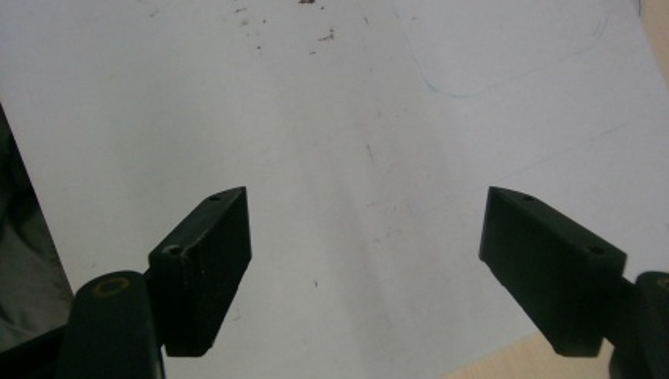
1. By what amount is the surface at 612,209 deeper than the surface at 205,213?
Approximately 19.5 cm
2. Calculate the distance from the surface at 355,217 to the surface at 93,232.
Approximately 18.9 cm
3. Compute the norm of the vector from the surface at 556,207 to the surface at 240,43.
Approximately 28.1 cm
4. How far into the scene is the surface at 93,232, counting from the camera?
Approximately 24.4 cm
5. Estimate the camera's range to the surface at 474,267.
Approximately 26.6 cm
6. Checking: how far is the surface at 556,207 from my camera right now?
Approximately 27.5 cm
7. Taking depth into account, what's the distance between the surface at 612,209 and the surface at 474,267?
Approximately 12.8 cm
